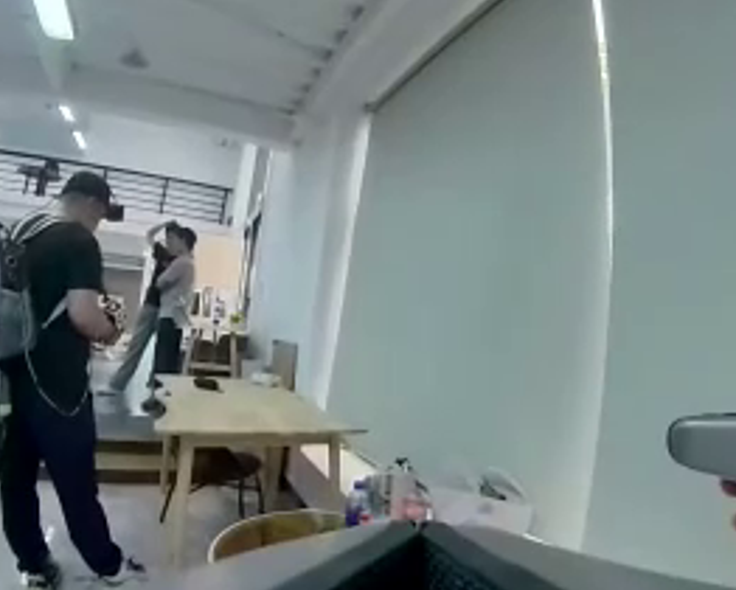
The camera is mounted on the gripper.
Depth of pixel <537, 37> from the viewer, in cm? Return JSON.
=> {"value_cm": 130.6}
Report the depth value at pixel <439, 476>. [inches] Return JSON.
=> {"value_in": 60.5}
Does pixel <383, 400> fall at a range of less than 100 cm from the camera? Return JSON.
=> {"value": false}
